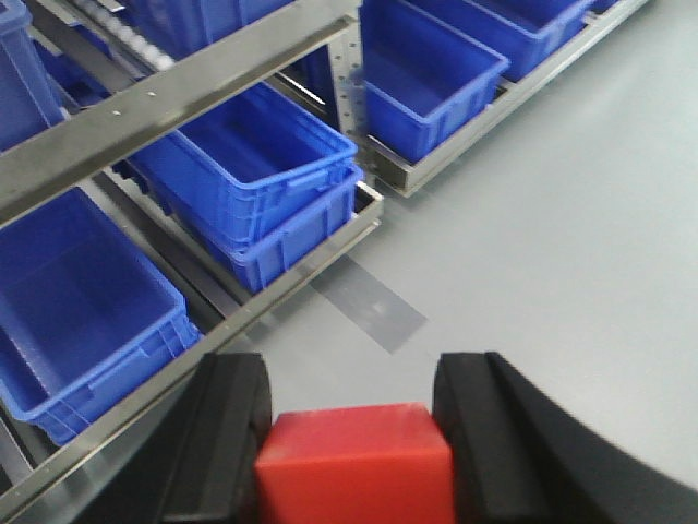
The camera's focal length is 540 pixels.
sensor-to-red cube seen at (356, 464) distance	0.092 m
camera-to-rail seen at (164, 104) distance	0.896 m
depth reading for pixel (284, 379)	1.176 m
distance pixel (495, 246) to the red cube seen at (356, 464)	1.211 m
